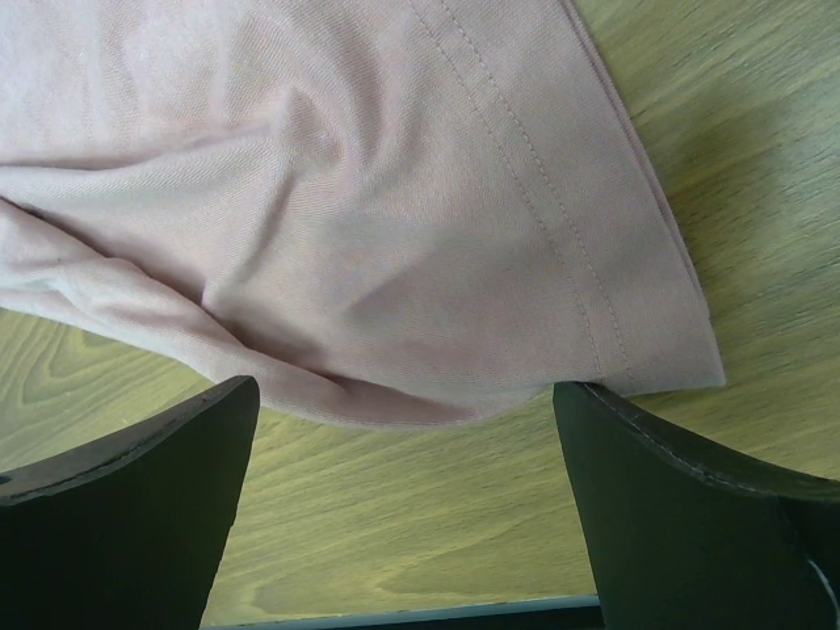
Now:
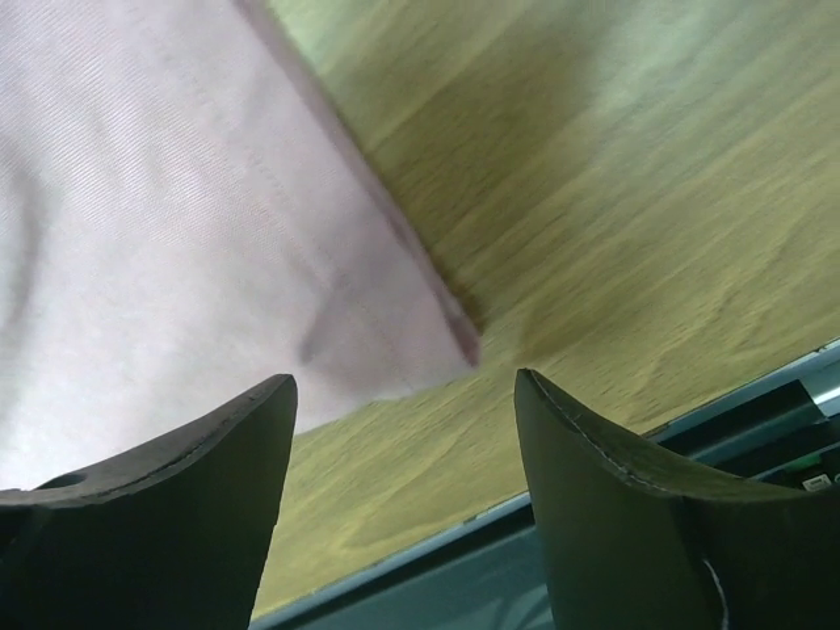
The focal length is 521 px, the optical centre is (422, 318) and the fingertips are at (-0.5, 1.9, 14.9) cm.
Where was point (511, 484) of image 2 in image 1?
[548, 585]
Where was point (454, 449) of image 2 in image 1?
[505, 535]
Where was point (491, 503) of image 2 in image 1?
[525, 596]
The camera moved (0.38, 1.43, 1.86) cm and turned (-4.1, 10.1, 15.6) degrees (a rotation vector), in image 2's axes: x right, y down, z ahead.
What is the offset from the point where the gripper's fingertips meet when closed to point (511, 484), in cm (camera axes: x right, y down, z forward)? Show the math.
Same point in image 1: (548, 585)
Lens distortion: small, but the parallax is too slight for a reliable depth
Estimated depth ≈ 19.5 cm
Right of the camera = (x - centre x) · depth / focal length = (511 - 422) · 19.5 / 521 = 3.3 cm
Down from the camera = (y - centre y) · depth / focal length = (484 - 318) · 19.5 / 521 = 6.2 cm
From the fingertips = (right, down, depth) - fingertips = (3.3, 6.2, 19.5) - (-0.5, 1.9, 14.9) = (3.8, 4.3, 4.6) cm
Between the fingers? no
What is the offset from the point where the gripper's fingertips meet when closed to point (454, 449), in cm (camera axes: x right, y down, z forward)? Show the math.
Same point in image 1: (505, 535)
Lens distortion: small, but the parallax is too slight for a reliable depth
Estimated depth ≈ 18.5 cm
Right of the camera = (x - centre x) · depth / focal length = (454 - 422) · 18.5 / 521 = 1.1 cm
Down from the camera = (y - centre y) · depth / focal length = (449 - 318) · 18.5 / 521 = 4.7 cm
From the fingertips = (right, down, depth) - fingertips = (1.1, 4.7, 18.5) - (-0.5, 1.9, 14.9) = (1.6, 2.8, 3.6) cm
Between the fingers? no
